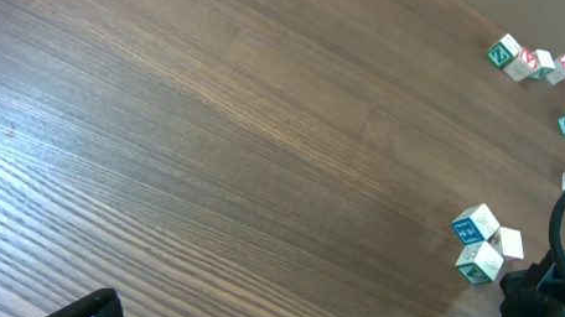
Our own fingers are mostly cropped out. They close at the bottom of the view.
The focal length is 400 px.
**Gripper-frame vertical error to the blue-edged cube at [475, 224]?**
down by 15.7 centimetres

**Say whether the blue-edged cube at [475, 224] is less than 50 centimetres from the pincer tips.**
yes

